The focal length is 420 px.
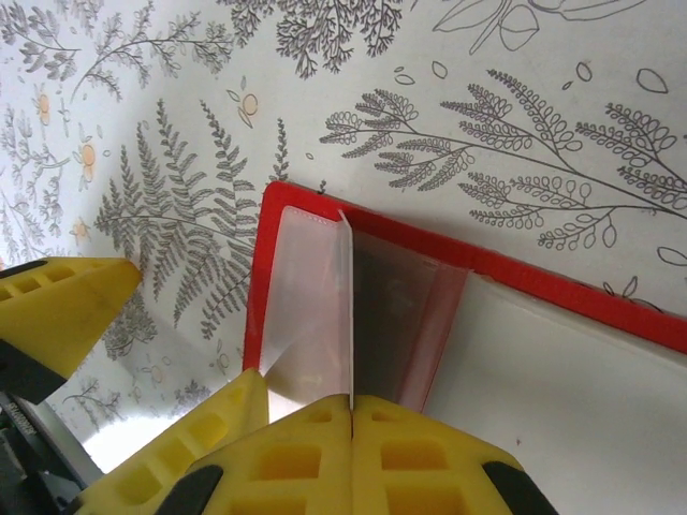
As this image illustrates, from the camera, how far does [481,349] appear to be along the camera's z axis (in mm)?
112

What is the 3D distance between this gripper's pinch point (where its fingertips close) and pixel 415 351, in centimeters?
3.6

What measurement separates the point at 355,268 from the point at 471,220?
39 mm

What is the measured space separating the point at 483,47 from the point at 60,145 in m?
0.24

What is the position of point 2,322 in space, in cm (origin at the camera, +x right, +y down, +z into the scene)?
(-13.7, 2.6, 16.6)

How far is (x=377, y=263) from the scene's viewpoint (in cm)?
12.7

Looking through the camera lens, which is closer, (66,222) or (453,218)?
(453,218)

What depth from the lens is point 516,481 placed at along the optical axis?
2.31 inches

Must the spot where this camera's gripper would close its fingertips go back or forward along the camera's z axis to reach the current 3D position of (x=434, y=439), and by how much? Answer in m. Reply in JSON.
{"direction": "back", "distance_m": 0.023}

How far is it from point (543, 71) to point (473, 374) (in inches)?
3.08

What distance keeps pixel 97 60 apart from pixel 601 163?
0.23 meters

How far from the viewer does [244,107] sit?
0.15m

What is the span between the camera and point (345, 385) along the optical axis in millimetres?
138

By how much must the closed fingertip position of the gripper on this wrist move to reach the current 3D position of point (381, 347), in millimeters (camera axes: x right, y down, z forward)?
(10, -8, 36)

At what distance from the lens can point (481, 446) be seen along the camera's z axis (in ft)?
0.22

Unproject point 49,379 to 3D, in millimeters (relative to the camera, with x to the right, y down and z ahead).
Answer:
(-137, 57, 192)

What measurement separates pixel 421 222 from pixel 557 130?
0.04 meters

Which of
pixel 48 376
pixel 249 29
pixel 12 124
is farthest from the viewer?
pixel 12 124

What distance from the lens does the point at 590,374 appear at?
0.10 metres

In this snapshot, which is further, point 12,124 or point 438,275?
point 12,124

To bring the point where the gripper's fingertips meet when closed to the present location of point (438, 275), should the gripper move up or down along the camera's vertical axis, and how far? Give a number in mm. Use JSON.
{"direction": "up", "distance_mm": 31}

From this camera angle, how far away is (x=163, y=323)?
203 millimetres

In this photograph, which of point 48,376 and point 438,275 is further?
point 48,376

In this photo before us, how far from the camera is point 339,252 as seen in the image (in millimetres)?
133

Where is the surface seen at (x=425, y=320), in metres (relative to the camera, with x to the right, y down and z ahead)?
(0.022, 0.018, 0.119)

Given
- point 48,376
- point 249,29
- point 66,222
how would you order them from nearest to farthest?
point 249,29 → point 48,376 → point 66,222

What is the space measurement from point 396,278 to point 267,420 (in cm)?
7.2
